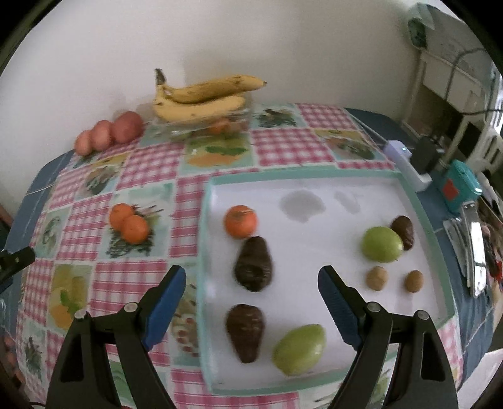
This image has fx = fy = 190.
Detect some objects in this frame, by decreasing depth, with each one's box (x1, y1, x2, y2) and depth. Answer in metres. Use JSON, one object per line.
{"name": "clear plastic container", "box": [148, 92, 252, 140], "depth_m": 0.290}
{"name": "yellow banana", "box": [163, 75, 267, 104], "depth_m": 0.287}
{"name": "yellow banana", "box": [153, 69, 246, 122], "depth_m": 0.270}
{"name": "white tray", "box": [197, 169, 454, 396], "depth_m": 0.233}
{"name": "orange fruit", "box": [109, 203, 135, 231], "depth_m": 0.207}
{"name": "orange fruit", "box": [120, 215, 150, 244], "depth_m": 0.196}
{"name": "orange fruit", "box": [224, 205, 258, 239], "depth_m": 0.191}
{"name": "green mango", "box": [361, 226, 403, 263], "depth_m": 0.171}
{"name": "small brown fruit", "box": [366, 266, 389, 291], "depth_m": 0.159}
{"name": "dark brown avocado", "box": [226, 304, 265, 363], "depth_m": 0.138}
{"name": "green mango", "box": [272, 324, 326, 376], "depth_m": 0.123}
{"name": "silver metal object", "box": [124, 302, 138, 313], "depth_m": 0.066}
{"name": "silver metal object", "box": [367, 302, 381, 312], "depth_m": 0.066}

